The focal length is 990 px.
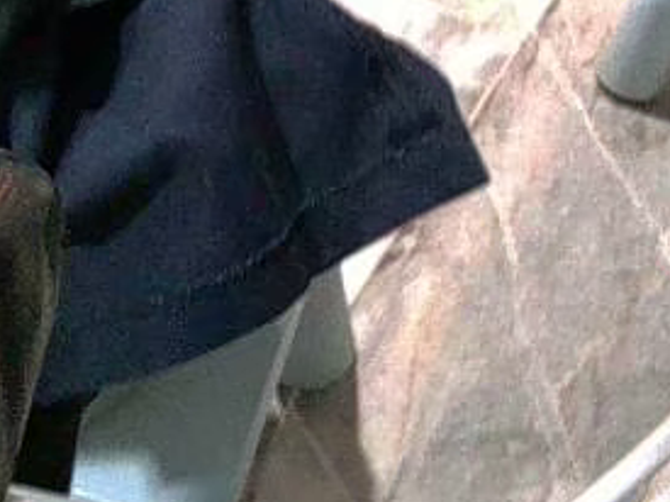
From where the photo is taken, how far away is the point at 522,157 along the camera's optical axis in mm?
1031

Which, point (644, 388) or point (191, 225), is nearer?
point (191, 225)

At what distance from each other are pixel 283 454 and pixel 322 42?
2.114ft

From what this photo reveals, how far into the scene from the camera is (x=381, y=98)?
0.872 ft

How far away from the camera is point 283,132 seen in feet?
0.839

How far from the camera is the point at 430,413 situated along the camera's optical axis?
890 mm

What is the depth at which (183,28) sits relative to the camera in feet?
0.858

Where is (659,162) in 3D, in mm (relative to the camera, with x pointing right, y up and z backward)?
(340, 95, -1039)

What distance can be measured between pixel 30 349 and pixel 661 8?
0.990 meters

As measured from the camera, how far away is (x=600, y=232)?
99.1 centimetres

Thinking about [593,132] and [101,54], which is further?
[593,132]

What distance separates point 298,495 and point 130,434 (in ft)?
1.051

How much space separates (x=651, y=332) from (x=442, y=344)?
7.80 inches

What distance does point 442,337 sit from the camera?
926 millimetres

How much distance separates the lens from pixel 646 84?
1054mm

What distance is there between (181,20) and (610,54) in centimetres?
88.0

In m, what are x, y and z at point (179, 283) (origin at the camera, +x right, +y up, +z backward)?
(-0.040, -0.008, -0.252)

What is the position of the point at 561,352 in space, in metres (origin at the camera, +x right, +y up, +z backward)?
(0.207, -0.091, -0.925)

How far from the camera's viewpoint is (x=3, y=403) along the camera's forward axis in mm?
87

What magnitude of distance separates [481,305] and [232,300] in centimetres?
70.7
